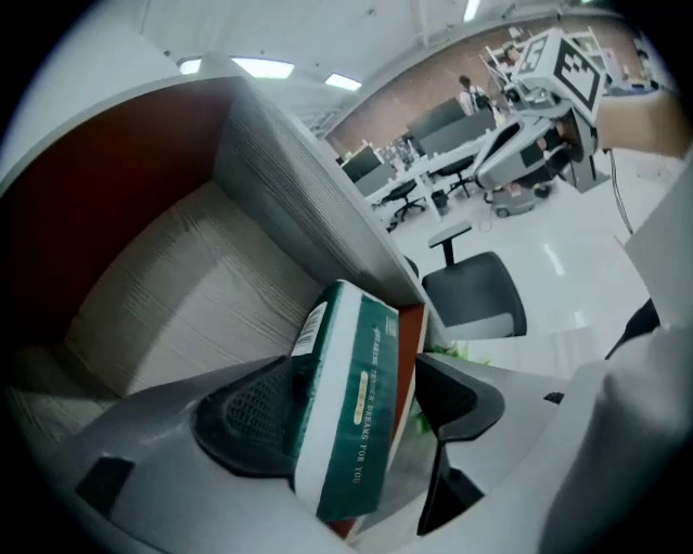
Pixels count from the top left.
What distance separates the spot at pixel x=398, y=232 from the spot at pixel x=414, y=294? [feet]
Looks like 8.8 feet.
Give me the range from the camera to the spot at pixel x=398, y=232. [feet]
Its depth is about 8.6 feet.
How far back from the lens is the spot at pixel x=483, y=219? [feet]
Somewhere near 5.0 feet.
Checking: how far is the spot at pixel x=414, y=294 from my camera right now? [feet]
Approximately 0.6 feet.
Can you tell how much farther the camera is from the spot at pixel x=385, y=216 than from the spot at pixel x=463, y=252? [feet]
Just about 5.9 feet.
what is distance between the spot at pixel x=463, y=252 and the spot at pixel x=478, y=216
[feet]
I'd say 2.1 feet.
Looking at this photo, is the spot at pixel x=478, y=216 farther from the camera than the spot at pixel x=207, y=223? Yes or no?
yes
